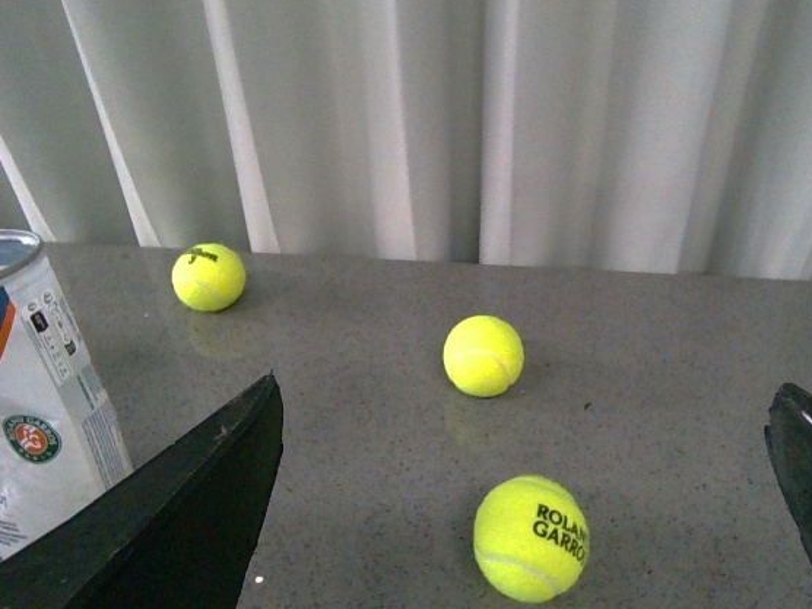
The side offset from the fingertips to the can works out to 210 mm left.
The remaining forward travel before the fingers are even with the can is 126 mm.
